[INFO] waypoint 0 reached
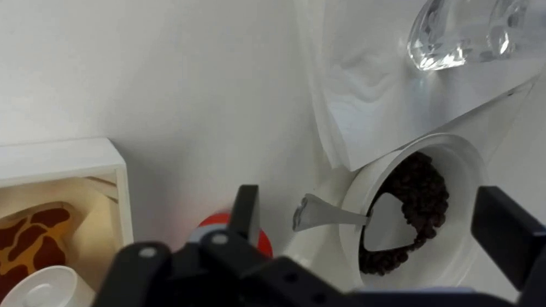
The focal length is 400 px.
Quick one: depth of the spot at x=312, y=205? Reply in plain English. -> 31.0 cm from the camera.
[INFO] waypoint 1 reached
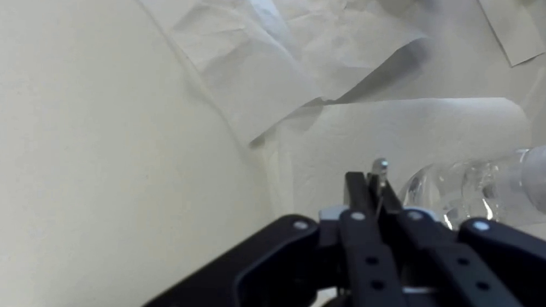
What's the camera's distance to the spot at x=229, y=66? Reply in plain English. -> The camera is 27.6 cm from the spot at x=229, y=66.
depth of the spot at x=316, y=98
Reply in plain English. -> Roughly 27.1 cm.
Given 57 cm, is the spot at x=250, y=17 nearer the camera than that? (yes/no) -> Yes.
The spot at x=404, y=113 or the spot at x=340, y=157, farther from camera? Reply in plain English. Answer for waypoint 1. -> The spot at x=404, y=113 is more distant.
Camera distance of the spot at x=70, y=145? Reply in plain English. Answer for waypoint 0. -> I'd say 21.7 cm.
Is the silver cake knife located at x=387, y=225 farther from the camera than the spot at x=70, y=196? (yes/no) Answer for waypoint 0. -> Yes.
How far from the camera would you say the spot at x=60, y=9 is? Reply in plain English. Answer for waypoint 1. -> Maybe 25.9 cm.
